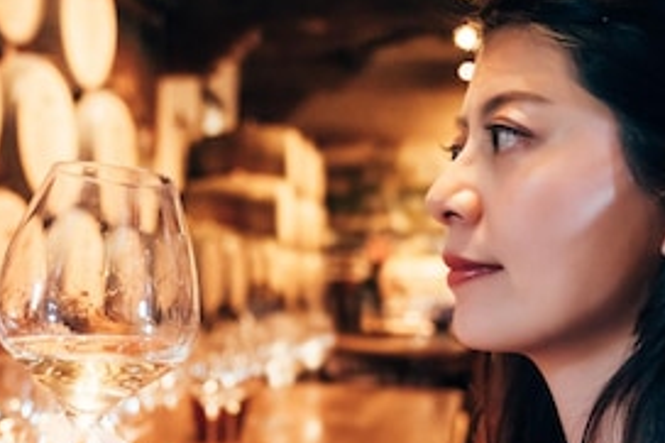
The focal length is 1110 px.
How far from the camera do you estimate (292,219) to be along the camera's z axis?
26.7 feet

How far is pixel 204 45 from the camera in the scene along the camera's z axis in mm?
7015

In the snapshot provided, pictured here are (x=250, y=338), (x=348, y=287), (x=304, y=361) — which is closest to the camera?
(x=250, y=338)

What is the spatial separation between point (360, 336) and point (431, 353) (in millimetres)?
1744

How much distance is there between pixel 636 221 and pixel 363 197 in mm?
10748

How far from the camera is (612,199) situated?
0.86 meters

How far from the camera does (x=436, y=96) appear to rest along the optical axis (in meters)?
11.9

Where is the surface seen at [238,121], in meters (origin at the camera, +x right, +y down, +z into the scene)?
(-0.90, -0.94, 10.52)

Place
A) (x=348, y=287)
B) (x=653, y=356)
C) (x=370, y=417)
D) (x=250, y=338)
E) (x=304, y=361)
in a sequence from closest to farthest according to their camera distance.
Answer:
(x=653, y=356) → (x=250, y=338) → (x=370, y=417) → (x=304, y=361) → (x=348, y=287)

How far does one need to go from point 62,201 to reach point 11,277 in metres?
0.08

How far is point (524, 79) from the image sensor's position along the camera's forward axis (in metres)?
0.91

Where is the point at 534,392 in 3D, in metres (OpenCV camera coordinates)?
(0.20, 0.17, 1.13)

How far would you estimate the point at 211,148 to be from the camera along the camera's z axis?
24.7 feet

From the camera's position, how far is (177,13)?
276 inches

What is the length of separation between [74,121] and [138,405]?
2660 millimetres

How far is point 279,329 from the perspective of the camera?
346cm

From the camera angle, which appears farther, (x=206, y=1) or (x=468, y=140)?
(x=206, y=1)

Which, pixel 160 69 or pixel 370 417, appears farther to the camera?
pixel 160 69

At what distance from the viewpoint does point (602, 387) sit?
91cm

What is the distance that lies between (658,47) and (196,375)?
5.45 ft

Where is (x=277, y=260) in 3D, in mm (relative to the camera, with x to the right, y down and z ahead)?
(-375, 266, 7467)

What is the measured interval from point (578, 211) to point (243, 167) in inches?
263

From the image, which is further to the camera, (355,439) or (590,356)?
(355,439)
